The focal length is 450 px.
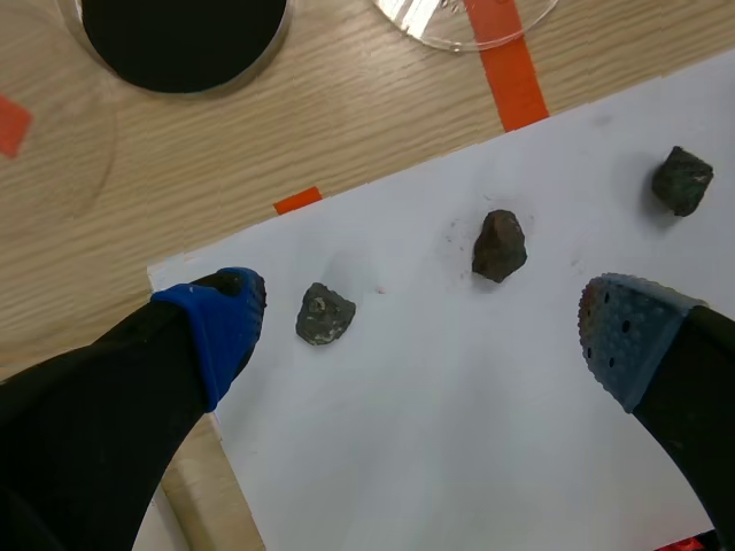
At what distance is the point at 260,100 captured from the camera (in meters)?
0.19

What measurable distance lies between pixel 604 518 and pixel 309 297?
0.18 metres

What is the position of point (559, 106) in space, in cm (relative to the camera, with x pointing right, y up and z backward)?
(8.0, 7.6, -19.1)

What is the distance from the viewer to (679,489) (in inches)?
8.47

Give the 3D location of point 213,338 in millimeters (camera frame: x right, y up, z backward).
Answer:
(-35, -12, -99)

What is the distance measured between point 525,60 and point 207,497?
23.8cm

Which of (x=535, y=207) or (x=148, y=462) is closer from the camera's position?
(x=148, y=462)

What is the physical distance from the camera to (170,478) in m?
0.20

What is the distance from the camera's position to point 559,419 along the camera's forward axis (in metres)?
0.21

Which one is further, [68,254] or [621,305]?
[68,254]

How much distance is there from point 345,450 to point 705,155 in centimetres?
20.7

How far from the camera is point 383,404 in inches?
8.00

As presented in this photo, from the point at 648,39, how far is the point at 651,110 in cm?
2.9

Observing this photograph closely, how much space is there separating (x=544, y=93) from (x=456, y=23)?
0.05m

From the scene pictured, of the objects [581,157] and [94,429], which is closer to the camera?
[94,429]

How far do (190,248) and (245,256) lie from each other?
2.3 cm

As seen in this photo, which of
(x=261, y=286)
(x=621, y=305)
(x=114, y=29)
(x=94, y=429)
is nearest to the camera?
(x=94, y=429)

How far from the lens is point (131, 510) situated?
0.252ft

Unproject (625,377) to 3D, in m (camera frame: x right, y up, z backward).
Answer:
(0.055, -0.020, -0.097)

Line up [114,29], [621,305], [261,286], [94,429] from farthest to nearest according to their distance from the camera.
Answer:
[114,29]
[261,286]
[621,305]
[94,429]

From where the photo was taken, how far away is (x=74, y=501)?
0.07m

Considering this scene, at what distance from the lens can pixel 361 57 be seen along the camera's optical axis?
7.30 inches

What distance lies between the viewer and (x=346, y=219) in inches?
7.58
